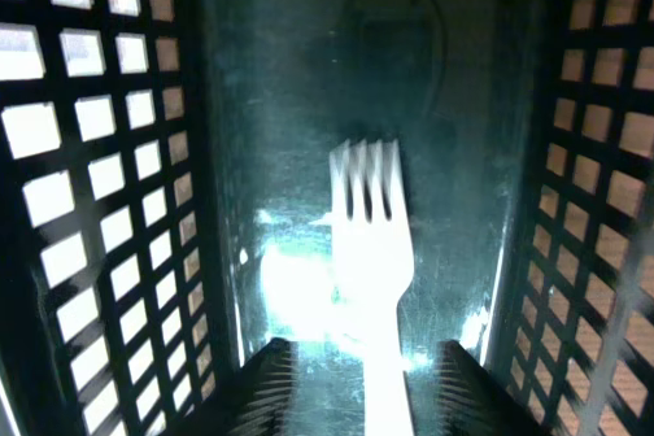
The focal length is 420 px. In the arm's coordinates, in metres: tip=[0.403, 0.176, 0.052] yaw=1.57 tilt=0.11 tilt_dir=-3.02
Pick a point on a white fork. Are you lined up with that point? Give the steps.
White fork: at (371, 231)
Going straight down, the gripper lands at: (366, 262)
Gap right in the picture: about 0.002 m
Gap up in the picture: about 0.012 m
Picture right, in the arm's axes = (cos(yaw), sin(yaw)) = (cos(1.57), sin(1.57)) = (0.001, 1.000)
Picture up, in the arm's axes = (-sin(yaw), cos(yaw)) = (-1.000, 0.001)
Move = gap right * picture right + gap up * picture up = 0.002 * (0.001, 1.000) + 0.012 * (-1.000, 0.001) = (-0.012, 0.002) m
Target = tip + move = (0.403, 0.176) + (-0.012, 0.002) = (0.391, 0.178) m
Distance to move = sqrt((-0.012)^2 + 0.002^2) = 0.012 m
Lined up (within 0.02 m)? 0.012 < 0.02, so yes
